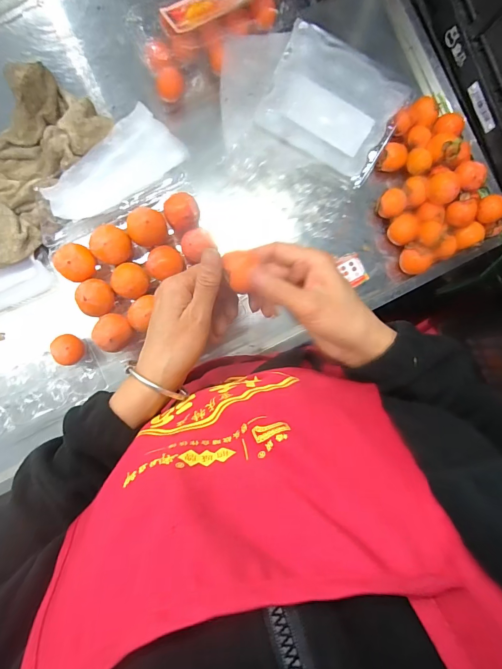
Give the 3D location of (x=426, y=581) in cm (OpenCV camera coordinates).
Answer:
(7.0, 9.9, 14.2)

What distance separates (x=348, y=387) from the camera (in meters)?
0.287

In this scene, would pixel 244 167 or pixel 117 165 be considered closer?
pixel 117 165

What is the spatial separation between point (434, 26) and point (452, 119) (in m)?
0.163

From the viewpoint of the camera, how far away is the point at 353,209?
550mm

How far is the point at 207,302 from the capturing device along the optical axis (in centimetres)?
31.2

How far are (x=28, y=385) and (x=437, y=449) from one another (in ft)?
1.821

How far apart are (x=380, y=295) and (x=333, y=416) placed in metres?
0.369

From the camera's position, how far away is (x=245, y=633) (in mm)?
145

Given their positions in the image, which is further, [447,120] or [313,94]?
[447,120]

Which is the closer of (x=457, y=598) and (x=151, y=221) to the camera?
(x=457, y=598)

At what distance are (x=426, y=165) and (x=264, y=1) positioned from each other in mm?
360

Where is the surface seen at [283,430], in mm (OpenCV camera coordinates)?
(21, 62, 227)

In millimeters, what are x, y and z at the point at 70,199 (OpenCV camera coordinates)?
(-251, -188, 492)

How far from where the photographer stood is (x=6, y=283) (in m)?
0.535

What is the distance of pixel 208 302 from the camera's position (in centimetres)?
31.2

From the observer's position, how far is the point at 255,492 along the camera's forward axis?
0.191 meters

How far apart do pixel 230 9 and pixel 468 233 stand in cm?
50.3

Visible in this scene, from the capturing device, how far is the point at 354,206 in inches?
21.58

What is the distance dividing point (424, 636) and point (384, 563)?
0.083 feet

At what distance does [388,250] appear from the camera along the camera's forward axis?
559 mm

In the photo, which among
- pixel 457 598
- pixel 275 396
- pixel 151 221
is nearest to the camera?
pixel 457 598

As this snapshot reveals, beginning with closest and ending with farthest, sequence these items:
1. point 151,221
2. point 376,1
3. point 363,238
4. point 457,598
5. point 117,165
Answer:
point 457,598
point 151,221
point 117,165
point 363,238
point 376,1
